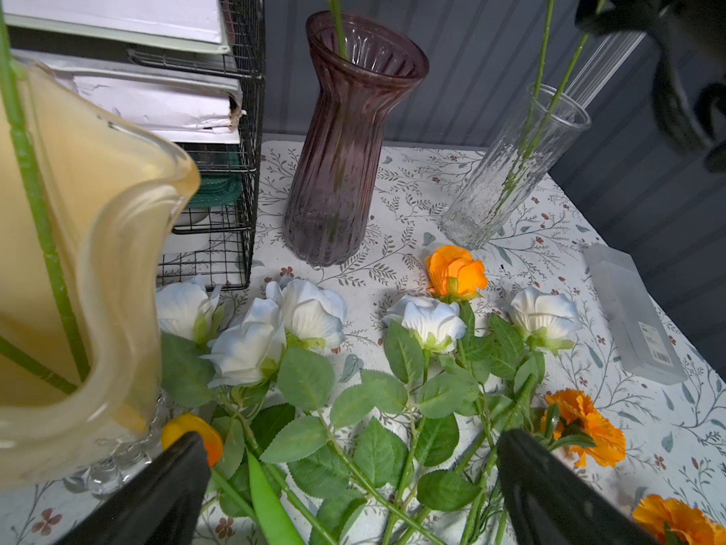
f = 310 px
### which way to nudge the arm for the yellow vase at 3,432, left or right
I'd say left.

